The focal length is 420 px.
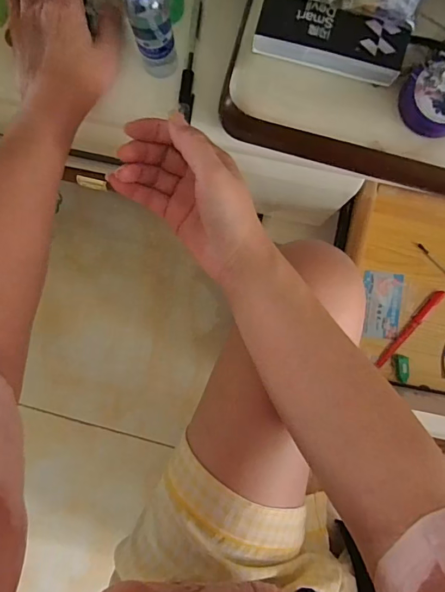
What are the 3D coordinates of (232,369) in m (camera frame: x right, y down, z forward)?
(0.009, 0.064, 0.368)

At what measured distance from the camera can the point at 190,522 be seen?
36.5 centimetres

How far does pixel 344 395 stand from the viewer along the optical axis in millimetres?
277

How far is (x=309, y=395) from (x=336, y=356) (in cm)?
3.2

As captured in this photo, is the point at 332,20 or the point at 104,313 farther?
the point at 104,313

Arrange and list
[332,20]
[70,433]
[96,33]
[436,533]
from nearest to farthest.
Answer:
[436,533] → [332,20] → [96,33] → [70,433]

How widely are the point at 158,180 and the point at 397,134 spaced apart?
188 mm

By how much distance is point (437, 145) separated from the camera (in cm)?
31.5

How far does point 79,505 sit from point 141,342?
0.310m

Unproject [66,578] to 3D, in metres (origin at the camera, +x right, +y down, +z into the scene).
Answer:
(-0.264, 0.477, 0.711)

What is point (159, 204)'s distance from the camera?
350 millimetres

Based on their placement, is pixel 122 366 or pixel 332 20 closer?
pixel 332 20

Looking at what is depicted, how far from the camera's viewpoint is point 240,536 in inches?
14.27

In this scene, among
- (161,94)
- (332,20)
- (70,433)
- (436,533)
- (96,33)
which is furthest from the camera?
(70,433)

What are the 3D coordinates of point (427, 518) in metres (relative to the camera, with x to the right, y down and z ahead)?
(0.123, 0.133, 0.252)

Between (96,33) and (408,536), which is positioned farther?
(96,33)

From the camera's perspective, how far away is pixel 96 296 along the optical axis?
0.807 metres

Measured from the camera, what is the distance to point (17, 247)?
0.300 metres

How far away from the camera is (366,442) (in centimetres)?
26.6

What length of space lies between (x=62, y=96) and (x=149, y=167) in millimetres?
92

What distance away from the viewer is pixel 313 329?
289 mm

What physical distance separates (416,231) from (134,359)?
535 millimetres

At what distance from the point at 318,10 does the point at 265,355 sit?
0.808 ft
